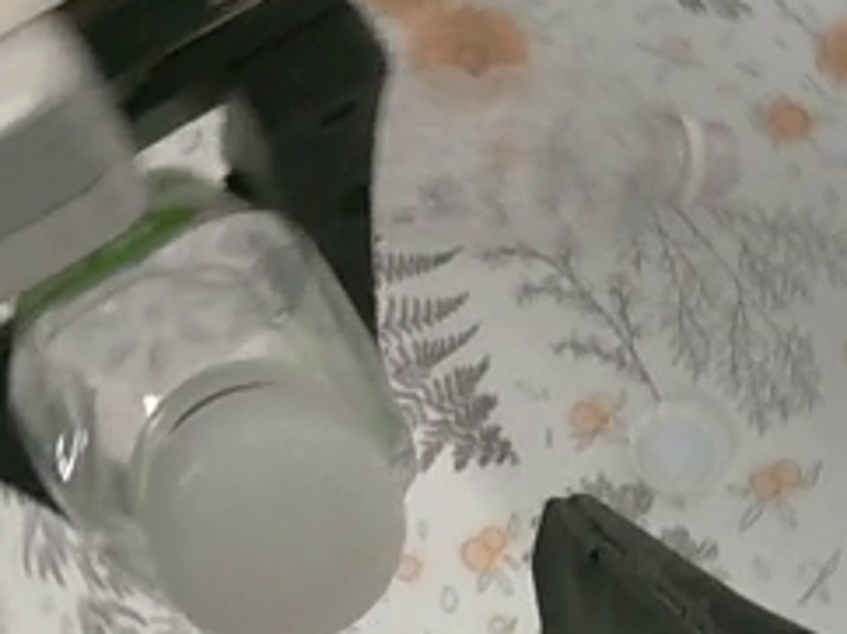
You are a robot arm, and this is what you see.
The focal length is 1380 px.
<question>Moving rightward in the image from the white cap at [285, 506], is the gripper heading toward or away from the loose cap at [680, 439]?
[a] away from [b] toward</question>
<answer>b</answer>
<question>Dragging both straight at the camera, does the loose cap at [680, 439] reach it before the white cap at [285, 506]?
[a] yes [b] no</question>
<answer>b</answer>
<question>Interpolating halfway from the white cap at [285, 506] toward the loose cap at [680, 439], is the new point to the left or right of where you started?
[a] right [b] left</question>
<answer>a</answer>
